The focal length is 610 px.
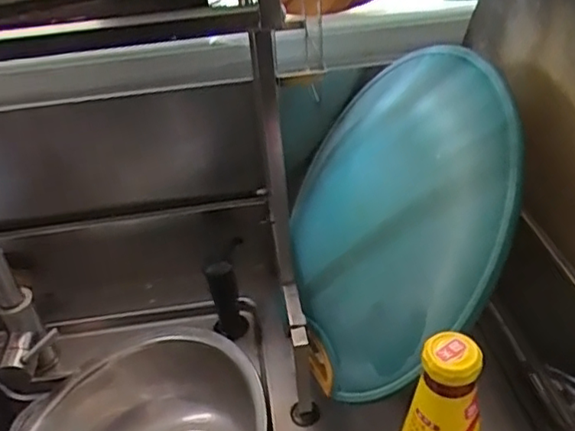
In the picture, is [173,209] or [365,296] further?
[173,209]

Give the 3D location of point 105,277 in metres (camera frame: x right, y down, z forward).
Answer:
(-0.250, 0.086, 0.843)

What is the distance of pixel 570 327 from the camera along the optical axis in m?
0.61

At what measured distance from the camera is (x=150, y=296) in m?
0.85

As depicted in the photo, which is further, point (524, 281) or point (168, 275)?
point (168, 275)

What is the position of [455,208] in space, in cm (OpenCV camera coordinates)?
(13.9, -0.6, 50.6)

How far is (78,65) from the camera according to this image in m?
0.65

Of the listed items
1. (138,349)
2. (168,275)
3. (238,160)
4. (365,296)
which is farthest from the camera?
(238,160)

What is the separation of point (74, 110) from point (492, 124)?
46.3 centimetres

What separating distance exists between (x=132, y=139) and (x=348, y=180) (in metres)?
0.32

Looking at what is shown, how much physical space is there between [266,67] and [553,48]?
0.779ft

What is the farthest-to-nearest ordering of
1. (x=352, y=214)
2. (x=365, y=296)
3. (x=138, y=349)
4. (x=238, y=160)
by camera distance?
(x=238, y=160), (x=138, y=349), (x=352, y=214), (x=365, y=296)

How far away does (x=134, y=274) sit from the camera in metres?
0.85

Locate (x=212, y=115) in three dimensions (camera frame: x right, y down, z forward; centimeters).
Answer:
(-9.8, -13.1, 80.6)

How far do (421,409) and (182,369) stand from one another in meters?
0.36

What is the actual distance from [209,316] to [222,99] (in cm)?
28.8

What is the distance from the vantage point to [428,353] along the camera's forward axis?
1.323ft

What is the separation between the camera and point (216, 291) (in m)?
0.80

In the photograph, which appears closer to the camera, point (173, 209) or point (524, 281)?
point (524, 281)

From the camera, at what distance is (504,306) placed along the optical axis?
618 mm

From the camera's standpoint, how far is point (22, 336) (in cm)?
70.8

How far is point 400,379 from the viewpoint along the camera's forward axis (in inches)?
19.99

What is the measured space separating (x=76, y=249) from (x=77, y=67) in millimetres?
242
